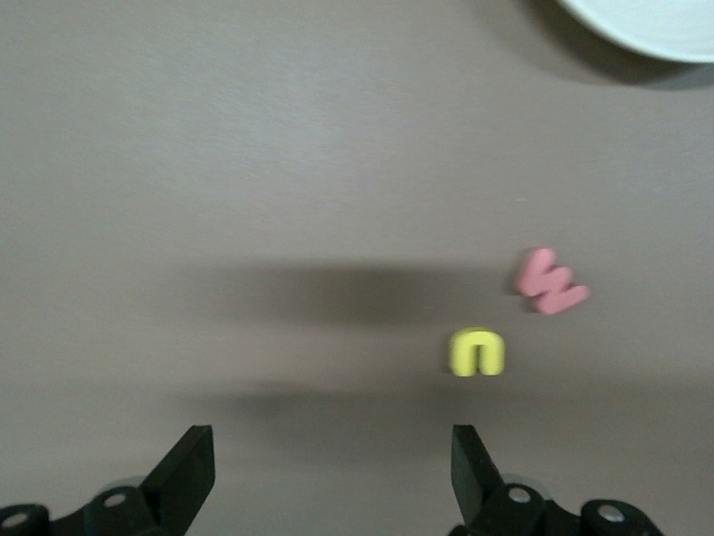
Along the approach direction, how far is the beige plate at (658, 28) past the fingertips?
A: 38 mm B: 396 mm C: 182 mm D: 84 mm
Answer: A
in my own camera frame should I move up or down so I'm pointing straight at the beige plate at (658, 28)
A: down B: up
Answer: B
Does the end effector need a leftward or rightward shift to align with the beige plate at (658, 28)?
A: left B: right
Answer: B
